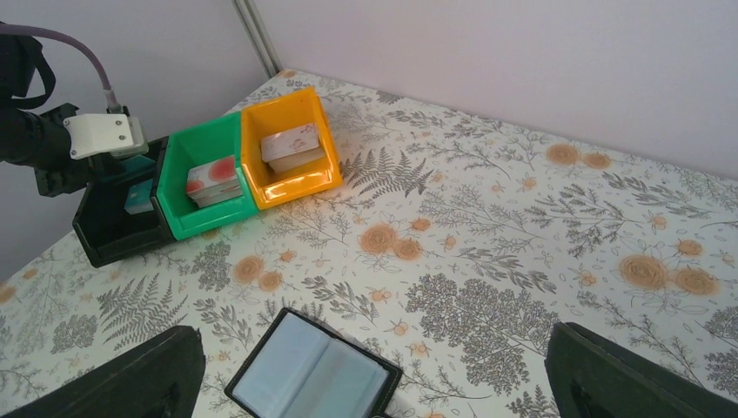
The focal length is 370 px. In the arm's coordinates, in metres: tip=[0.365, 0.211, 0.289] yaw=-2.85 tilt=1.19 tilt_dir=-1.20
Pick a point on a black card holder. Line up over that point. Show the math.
Black card holder: at (392, 369)
Where the gripper would land: below the image
Gap right in the image ≈ -0.041 m
Gap up in the image ≈ 0.092 m
Image right, in the arm's axes = (cos(yaw), sin(yaw)) = (cos(-2.85), sin(-2.85)) = (-0.958, -0.287)
Image up, in the arm's axes = (-sin(yaw), cos(yaw)) = (0.287, -0.958)
Move = gap right · image right + gap up · image up = -0.041 · (-0.958, -0.287) + 0.092 · (0.287, -0.958) = (0.066, -0.076) m
Goal = tip + move = (0.365, 0.211) + (0.066, -0.076) = (0.431, 0.135) m
Length of the move = √(0.066² + (-0.076)²) = 0.101 m
Lined up already (within 0.02 m)? 0.101 ≥ 0.02, so no
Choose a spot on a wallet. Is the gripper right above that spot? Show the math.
Wallet: at (308, 374)
Where the gripper would land: below the image
Gap right in the image ≈ -0.125 m
Gap up in the image ≈ 0.090 m
Image right, in the arm's axes = (cos(yaw), sin(yaw)) = (cos(-2.85), sin(-2.85)) = (-0.958, -0.287)
Image up, in the arm's axes = (-sin(yaw), cos(yaw)) = (0.287, -0.958)
Move = gap right · image right + gap up · image up = -0.125 · (-0.958, -0.287) + 0.090 · (0.287, -0.958) = (0.146, -0.050) m
Goal = tip + move = (0.365, 0.211) + (0.146, -0.050) = (0.511, 0.161) m
Length of the move = √(0.146² + (-0.050)²) = 0.154 m
Lined up (within 0.02 m)? 0.154 ≥ 0.02, so no
